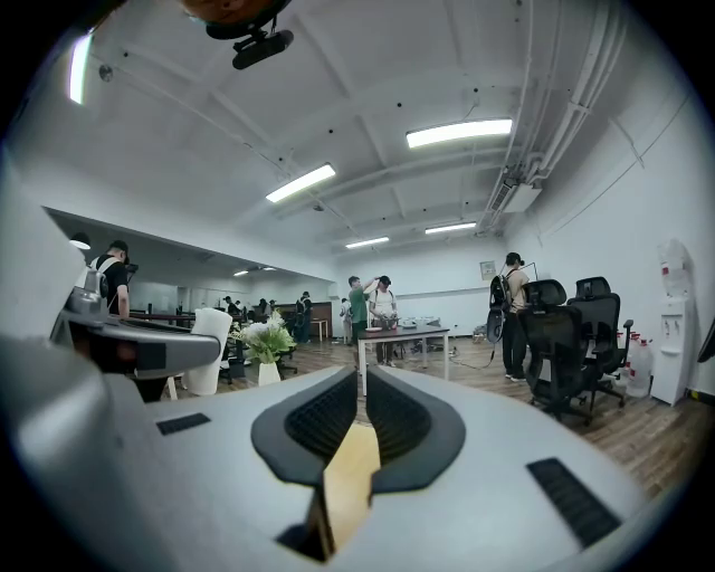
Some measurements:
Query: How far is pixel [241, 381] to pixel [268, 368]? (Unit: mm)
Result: 2683 millimetres
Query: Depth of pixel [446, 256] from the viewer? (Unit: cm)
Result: 512.3 centimetres
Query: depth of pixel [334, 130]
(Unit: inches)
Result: 81.5 inches
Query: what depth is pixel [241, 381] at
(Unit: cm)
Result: 215.0 centimetres
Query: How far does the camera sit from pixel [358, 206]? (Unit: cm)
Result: 396.4 centimetres
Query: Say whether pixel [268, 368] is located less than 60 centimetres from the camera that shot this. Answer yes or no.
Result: Yes
